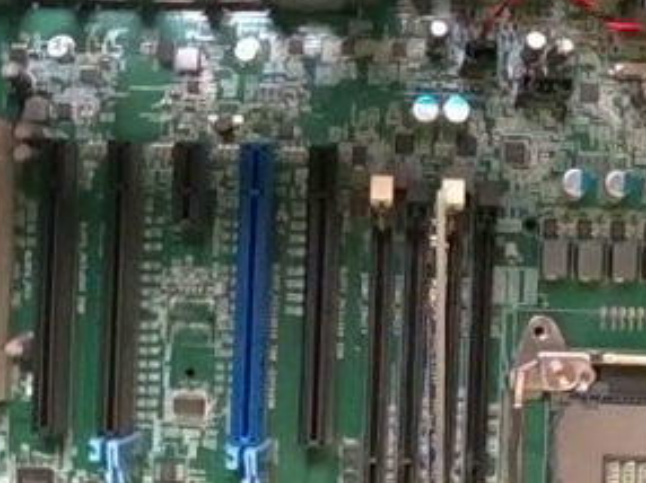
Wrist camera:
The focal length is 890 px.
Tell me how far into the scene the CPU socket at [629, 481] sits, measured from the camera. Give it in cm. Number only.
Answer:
26.0
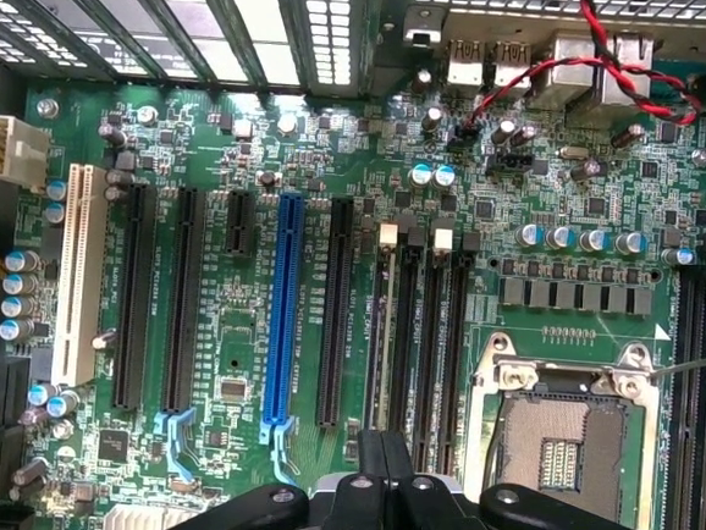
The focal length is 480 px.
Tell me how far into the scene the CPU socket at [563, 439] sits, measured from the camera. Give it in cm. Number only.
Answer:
19.5
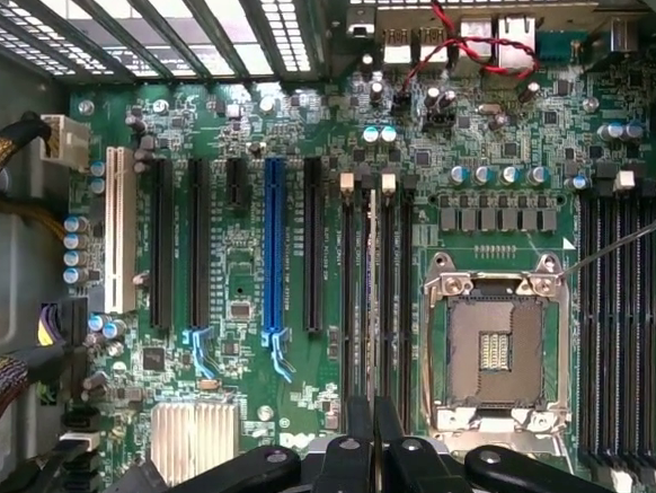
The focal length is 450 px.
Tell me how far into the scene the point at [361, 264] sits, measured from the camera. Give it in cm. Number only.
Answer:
23.5
